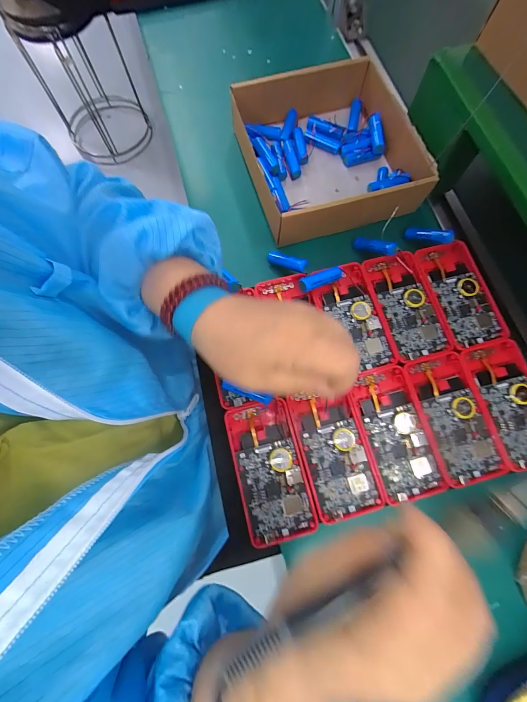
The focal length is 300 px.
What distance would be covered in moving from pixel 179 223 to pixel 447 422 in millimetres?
304

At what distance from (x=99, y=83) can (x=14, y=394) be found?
1.675 m

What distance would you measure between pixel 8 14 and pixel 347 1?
3.668ft

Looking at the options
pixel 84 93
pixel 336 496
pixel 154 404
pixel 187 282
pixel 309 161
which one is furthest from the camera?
pixel 84 93

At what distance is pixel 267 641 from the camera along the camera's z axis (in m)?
0.133

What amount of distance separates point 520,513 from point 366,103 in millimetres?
526

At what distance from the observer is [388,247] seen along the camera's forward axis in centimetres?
32.7

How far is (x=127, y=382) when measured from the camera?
0.753 feet

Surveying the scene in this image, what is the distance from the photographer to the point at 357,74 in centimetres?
38.0

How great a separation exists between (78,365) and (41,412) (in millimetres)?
49

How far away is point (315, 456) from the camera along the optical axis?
0.927 feet

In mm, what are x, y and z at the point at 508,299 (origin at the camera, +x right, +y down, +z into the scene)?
(303, -64, 366)

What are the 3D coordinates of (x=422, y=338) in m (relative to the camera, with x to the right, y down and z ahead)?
(0.169, -0.013, 0.315)

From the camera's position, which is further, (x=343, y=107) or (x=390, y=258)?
(x=343, y=107)

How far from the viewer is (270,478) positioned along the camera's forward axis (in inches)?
10.84

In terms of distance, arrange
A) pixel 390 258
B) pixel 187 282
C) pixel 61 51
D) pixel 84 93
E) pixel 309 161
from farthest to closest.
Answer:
pixel 84 93, pixel 61 51, pixel 309 161, pixel 390 258, pixel 187 282

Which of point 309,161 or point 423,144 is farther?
point 309,161

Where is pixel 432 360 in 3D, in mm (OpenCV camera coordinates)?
(176, 9, 308)

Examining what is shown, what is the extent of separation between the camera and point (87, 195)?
237 mm

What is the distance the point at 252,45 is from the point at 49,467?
0.579m

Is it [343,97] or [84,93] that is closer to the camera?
[343,97]

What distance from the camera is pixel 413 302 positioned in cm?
32.4

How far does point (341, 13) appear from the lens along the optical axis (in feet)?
1.512
